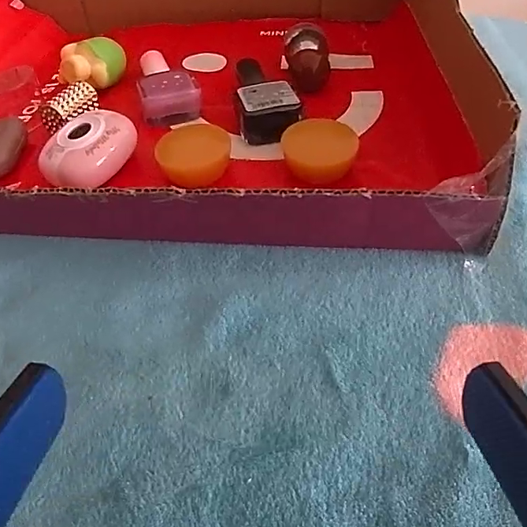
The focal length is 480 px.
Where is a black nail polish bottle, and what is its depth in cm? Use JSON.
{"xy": [267, 106], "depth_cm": 24.3}
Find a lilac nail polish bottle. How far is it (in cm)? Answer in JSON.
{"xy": [166, 92], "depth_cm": 26.2}
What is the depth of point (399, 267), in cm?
19.5
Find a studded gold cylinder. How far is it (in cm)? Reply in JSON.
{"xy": [79, 99], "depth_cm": 26.4}
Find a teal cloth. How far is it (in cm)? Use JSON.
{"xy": [258, 508], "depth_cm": 13.0}
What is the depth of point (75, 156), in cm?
22.0
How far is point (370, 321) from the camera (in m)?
0.18
